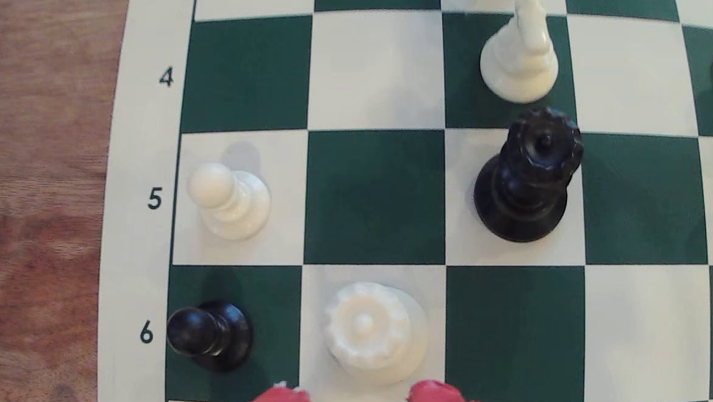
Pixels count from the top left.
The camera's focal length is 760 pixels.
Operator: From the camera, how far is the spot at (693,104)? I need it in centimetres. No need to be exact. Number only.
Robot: 20
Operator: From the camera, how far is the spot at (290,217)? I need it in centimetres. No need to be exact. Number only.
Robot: 20
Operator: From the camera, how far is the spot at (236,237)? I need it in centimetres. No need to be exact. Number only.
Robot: 20
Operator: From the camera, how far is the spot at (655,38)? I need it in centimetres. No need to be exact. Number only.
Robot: 20
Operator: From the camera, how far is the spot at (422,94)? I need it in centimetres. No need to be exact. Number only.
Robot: 20
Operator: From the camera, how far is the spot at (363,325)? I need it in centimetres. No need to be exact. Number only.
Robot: 14
